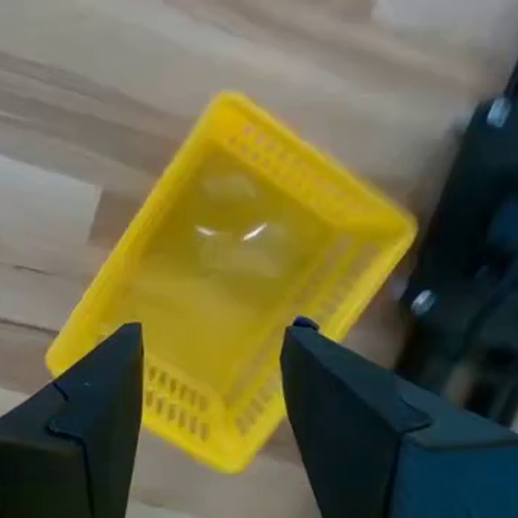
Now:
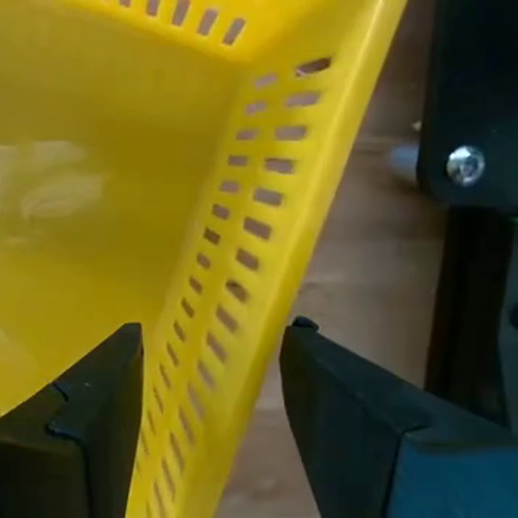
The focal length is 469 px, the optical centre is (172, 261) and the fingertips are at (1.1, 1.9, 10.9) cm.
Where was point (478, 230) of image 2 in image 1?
[422, 336]
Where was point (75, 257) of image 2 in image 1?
[226, 294]
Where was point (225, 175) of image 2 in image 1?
[313, 279]
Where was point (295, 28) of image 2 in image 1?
[367, 227]
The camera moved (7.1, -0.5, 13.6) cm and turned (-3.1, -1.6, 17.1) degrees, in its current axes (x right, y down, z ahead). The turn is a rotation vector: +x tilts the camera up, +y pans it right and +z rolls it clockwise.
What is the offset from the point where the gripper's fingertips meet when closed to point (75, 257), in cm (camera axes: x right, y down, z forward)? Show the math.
Same point in image 1: (226, 294)
Lens distortion: small
With the camera's turn undone = (226, 294) rotated by (3.1, 1.6, -17.1) degrees = (243, 250)
Disparity in x = 243 − 75 = 168 px
Pixels from centre = 243 − 172 = 71 px
Depth = (focal length × move right − pixels from centre × move ahead) ÷ disparity = (469 × 7.1 − 71 × 13.6) ÷ 168 = (3329.9 − 965.6) ÷ 168 = 2364.3 ÷ 168 = 14.1 cm
Right of the camera = (x − centre x) × depth ÷ focal length = (75 − 172) × 14.1 ÷ 469 = -2.9 cm
Down from the camera = (y − centre y) × depth ÷ focal length = (257 − 261) × 14.1 ÷ 469 = -0.1 cm
Offset = (right, down, depth) − fingertips = (-2.9, -0.1, 14.1) − (1.1, 1.9, 10.9) = (-4.0, -2.0, 3.2) cm
If I closed now, would that point be between the fingertips? no
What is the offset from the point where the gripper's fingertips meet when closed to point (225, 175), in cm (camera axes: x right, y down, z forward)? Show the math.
Same point in image 1: (313, 279)
Lens distortion: small
With the camera's turn undone = (313, 279) rotated by (3.1, 1.6, -17.1) degrees = (323, 209)
Disparity in x = 323 − 225 = 98 px
Pixels from centre = 323 − 172 = 151 px
Depth = (focal length × move right − pixels from centre × move ahead) ÷ disparity = (469 × 7.1 − 151 × 13.6) ÷ 98 = (3329.9 − 2053.6) ÷ 98 = 1276.3 ÷ 98 = 13.0 cm
Right of the camera = (x − centre x) × depth ÷ focal length = (225 − 172) × 13.0 ÷ 469 = 1.5 cm
Down from the camera = (y − centre y) × depth ÷ focal length = (175 − 261) × 13.0 ÷ 469 = -2.4 cm
Offset = (right, down, depth) − fingertips = (1.5, -2.4, 13.0) − (1.1, 1.9, 10.9) = (0.4, -4.3, 2.1) cm
If I closed now, would that point be between the fingertips? no
